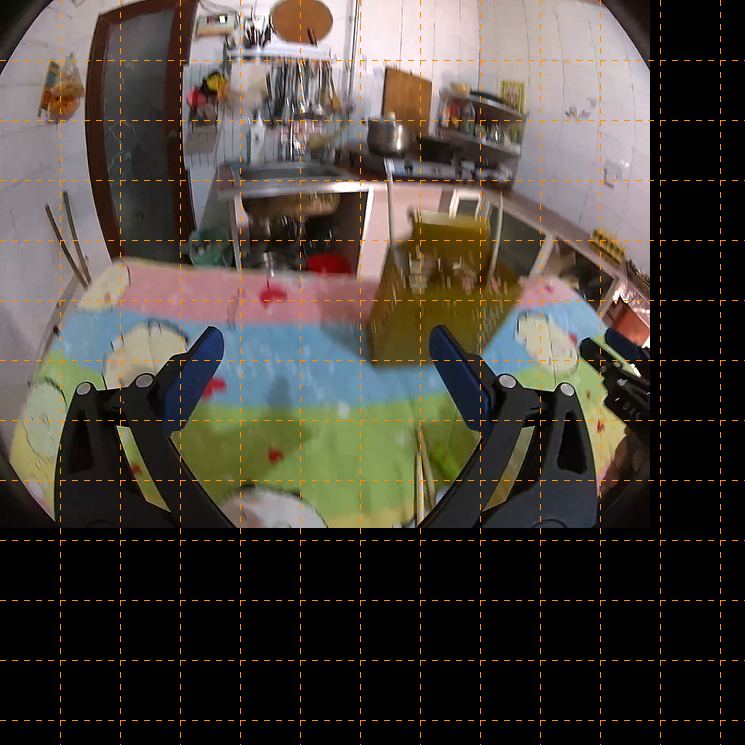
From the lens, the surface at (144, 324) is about 27.3 cm away.
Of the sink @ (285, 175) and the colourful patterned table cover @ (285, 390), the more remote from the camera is the sink.
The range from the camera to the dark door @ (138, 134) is 96.4 cm.
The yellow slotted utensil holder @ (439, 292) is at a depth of 20.1 cm.
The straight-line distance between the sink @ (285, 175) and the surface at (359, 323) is 86.6 cm.
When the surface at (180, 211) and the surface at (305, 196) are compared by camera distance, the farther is the surface at (180, 211).
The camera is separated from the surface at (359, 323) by 32.7 cm.
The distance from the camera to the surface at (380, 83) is 131.7 cm.
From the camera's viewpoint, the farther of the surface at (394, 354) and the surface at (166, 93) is the surface at (166, 93).
